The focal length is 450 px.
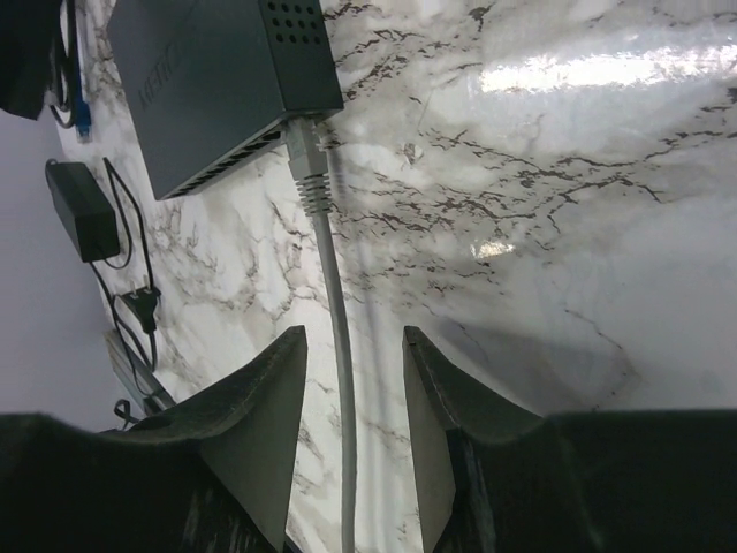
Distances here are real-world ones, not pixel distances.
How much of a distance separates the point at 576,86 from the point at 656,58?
1.6cm

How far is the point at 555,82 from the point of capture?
0.104 meters

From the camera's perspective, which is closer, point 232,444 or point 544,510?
point 544,510

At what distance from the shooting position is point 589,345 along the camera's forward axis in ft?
0.377

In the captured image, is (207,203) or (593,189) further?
(207,203)

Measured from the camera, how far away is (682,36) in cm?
8.5

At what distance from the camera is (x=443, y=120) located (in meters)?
0.130

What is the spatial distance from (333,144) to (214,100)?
5.3cm

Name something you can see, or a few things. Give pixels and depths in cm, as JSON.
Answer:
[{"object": "power adapter", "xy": [81, 207], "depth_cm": 44.2}, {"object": "grey plug", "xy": [305, 150], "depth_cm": 15.6}]

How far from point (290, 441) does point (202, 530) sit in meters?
0.057

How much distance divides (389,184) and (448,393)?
8.4 cm

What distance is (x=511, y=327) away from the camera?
5.17 inches

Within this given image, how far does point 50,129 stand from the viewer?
22.71 inches

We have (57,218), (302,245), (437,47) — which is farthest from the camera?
(57,218)

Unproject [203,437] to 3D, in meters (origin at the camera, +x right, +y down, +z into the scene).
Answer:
(-0.024, 0.023, 0.064)

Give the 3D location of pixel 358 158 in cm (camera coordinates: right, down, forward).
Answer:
(-0.5, -4.3, 16.1)

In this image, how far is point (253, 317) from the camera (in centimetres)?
26.4

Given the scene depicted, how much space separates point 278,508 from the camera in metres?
0.104
